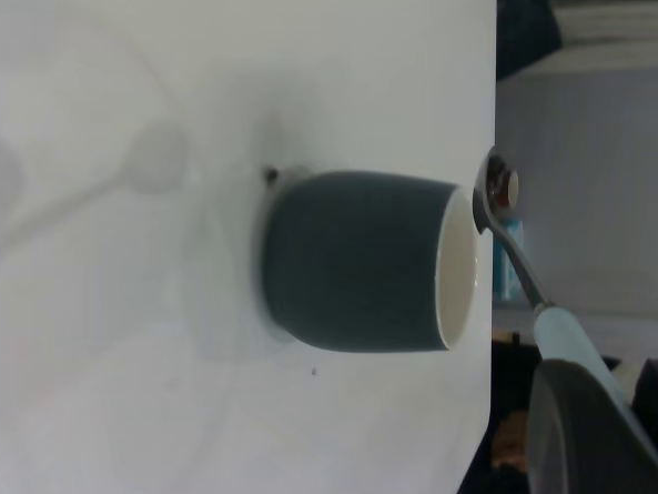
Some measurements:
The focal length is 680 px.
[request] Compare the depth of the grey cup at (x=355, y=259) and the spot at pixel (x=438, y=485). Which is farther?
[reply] spot at pixel (x=438, y=485)
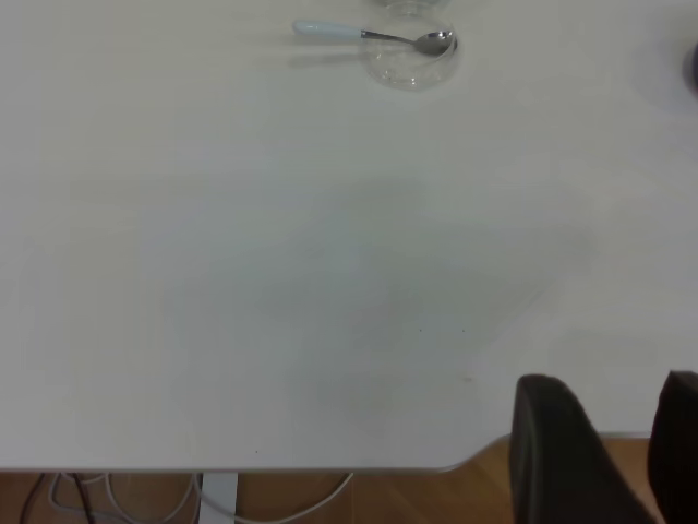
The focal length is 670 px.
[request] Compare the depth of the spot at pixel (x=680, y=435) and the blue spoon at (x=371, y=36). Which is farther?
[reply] blue spoon at (x=371, y=36)
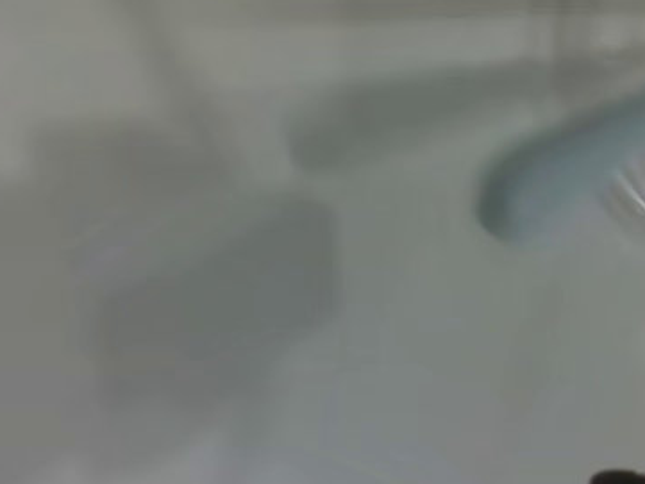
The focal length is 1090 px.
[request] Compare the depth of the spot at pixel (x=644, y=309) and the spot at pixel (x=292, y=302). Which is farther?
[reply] spot at pixel (x=644, y=309)
